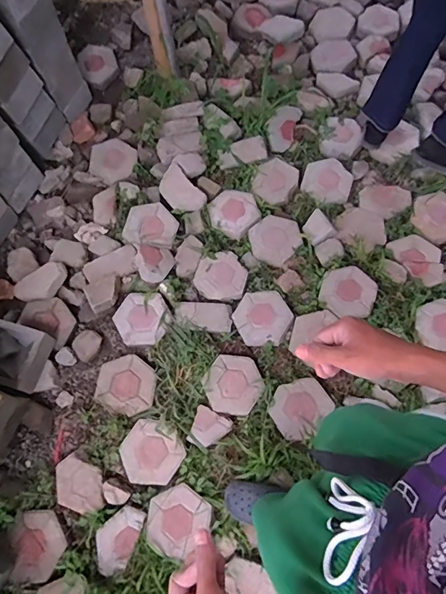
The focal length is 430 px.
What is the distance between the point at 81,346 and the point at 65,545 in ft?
2.064

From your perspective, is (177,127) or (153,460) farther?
(177,127)

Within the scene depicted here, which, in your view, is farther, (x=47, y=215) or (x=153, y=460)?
(x=47, y=215)

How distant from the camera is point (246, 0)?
2.153 metres

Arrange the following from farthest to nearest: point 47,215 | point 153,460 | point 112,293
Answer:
point 47,215 > point 112,293 > point 153,460

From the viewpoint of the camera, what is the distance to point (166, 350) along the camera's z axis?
4.991 feet

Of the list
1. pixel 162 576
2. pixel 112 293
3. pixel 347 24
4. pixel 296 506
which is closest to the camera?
pixel 296 506

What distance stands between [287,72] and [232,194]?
72.7 centimetres

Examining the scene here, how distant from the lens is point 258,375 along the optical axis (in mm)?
1482

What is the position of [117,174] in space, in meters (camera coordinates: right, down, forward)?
(-0.441, -0.513, 1.786)

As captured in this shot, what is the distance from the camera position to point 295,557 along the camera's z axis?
0.532 meters

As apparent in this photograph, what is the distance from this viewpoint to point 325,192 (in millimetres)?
1776

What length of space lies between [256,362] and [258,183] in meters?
0.745

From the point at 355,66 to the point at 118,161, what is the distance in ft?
3.697

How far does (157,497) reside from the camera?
1.365 meters

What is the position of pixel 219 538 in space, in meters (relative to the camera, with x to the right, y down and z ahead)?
(-0.012, 0.735, 1.301)

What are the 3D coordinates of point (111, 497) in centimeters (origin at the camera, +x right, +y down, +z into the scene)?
(-35.7, 64.4, 137.3)

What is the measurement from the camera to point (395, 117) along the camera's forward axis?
162.8cm

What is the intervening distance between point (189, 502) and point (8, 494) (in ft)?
1.877

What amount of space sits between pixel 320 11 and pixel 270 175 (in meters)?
0.890

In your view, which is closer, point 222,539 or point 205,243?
point 222,539

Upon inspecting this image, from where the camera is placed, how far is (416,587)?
1.054 feet

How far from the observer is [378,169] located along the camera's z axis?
1.810 metres
